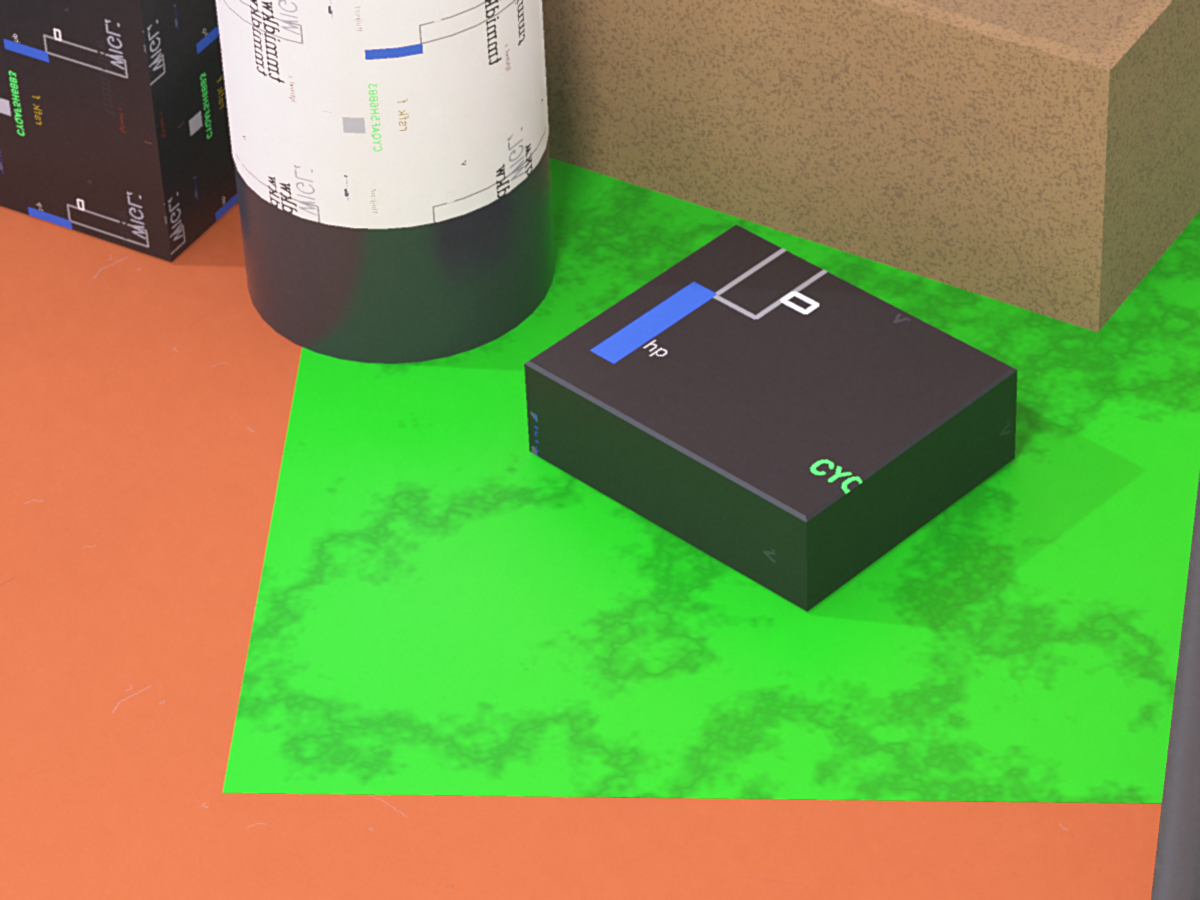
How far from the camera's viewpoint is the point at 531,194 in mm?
1037

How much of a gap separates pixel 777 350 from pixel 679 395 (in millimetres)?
28

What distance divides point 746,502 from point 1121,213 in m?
0.133

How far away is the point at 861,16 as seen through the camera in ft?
3.364

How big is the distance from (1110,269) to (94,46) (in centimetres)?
24.9

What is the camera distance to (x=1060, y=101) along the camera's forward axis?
39.67 inches

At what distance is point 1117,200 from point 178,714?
0.256 m

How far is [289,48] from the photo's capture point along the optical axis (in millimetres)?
992

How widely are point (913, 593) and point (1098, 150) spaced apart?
0.389 feet

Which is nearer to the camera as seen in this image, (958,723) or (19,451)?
(958,723)

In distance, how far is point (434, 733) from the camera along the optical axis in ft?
3.081

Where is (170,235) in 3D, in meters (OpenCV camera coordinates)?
(-0.106, -0.053, 1.072)

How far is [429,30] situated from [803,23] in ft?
0.331

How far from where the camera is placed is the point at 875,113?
1040 millimetres

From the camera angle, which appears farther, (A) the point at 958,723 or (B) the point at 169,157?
(B) the point at 169,157

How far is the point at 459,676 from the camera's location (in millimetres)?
953

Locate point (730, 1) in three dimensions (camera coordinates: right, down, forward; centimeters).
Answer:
(3.1, -10.8, 104.5)

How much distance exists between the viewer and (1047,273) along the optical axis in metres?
1.040

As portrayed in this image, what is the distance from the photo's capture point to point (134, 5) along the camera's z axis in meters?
1.031

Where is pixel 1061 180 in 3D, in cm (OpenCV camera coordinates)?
(10.8, -6.3, 102.1)

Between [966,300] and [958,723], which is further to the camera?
[966,300]
